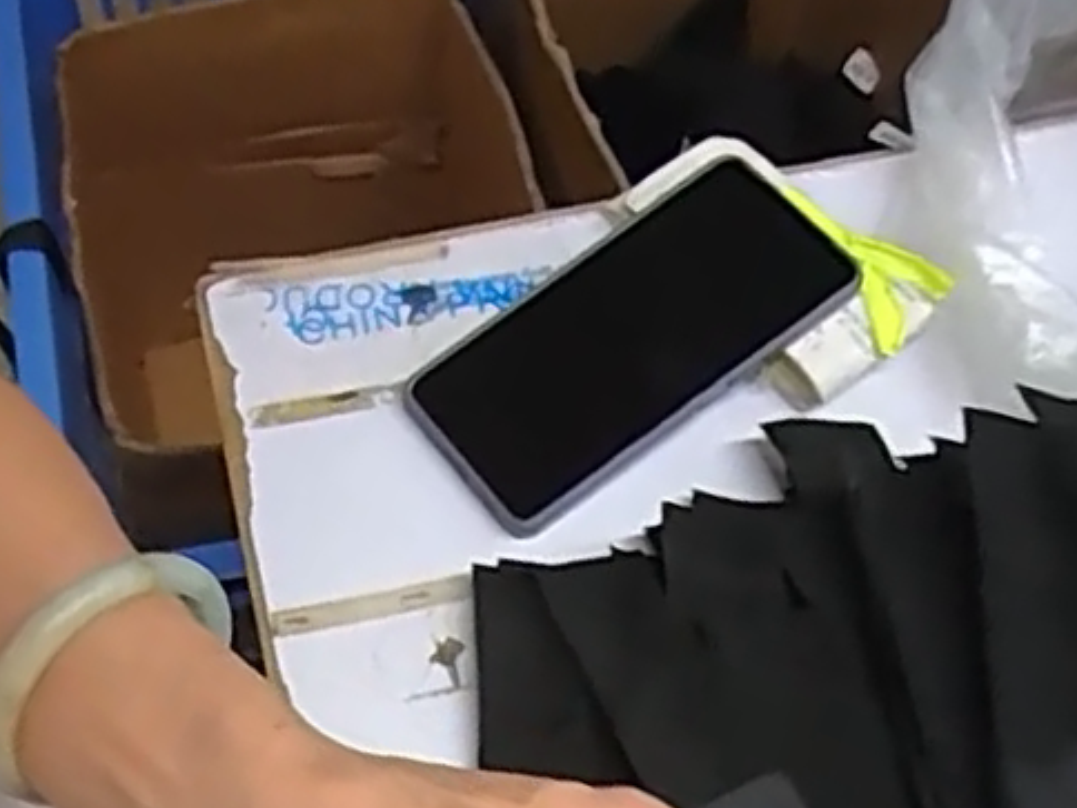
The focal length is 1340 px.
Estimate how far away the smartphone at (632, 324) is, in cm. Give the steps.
Opposite edges: (456, 468), (800, 211)
True span across the view: about 16.8 cm
Span in pixels = sqrt((800 - 456)^2 + (468 - 211)^2) = 429 px
Distance from the camera = focal length * true span / span in pixels = 1340 * 16.8 / 429 = 52.5 cm
